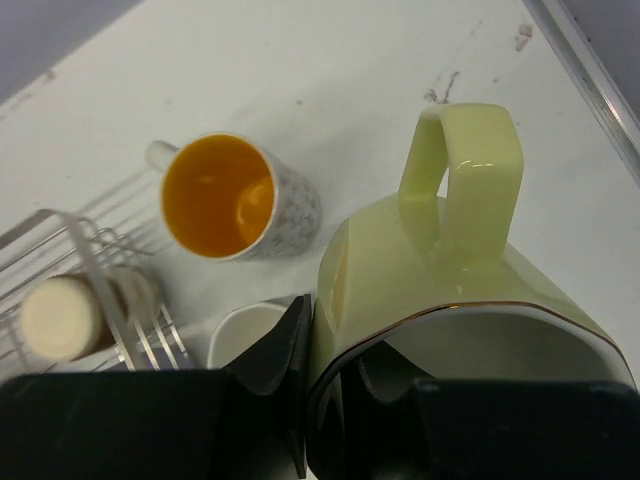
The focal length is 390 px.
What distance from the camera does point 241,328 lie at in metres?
0.269

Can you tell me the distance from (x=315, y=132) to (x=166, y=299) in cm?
22.5

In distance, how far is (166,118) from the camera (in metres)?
0.408

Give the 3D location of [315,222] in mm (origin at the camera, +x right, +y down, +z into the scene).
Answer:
(-11, -21, 350)

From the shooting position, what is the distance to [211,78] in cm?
39.7

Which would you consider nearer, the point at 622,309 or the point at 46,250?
the point at 622,309

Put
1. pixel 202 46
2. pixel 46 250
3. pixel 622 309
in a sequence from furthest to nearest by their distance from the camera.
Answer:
pixel 46 250, pixel 202 46, pixel 622 309

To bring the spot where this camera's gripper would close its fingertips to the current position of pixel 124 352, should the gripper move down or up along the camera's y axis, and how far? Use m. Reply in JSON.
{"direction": "down", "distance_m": 0.057}

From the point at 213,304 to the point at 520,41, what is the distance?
0.368m

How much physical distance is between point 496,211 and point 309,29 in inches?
13.89

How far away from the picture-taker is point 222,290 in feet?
1.277

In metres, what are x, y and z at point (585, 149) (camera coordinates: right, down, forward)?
(0.211, -0.079, 0.319)

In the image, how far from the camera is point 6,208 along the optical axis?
1.477ft

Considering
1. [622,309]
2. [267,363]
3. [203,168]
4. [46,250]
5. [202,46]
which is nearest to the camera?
[267,363]

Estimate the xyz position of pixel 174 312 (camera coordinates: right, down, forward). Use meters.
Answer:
(-0.156, 0.067, 0.399)

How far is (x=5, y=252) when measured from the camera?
0.446m

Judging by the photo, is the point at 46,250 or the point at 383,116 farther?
the point at 46,250

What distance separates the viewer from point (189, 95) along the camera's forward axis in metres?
0.402

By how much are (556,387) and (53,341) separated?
352mm

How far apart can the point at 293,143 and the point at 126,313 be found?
0.678 ft

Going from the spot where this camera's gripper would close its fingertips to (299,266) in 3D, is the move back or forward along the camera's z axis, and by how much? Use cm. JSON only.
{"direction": "forward", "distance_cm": 22.2}

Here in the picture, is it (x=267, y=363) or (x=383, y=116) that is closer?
(x=267, y=363)

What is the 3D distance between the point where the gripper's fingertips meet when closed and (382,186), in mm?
223

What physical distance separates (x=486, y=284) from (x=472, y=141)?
3.4 centimetres

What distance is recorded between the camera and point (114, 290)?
30.2cm

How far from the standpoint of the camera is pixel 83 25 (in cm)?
44.5

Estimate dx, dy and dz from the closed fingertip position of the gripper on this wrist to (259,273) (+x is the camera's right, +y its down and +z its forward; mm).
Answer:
(-65, 8, 231)
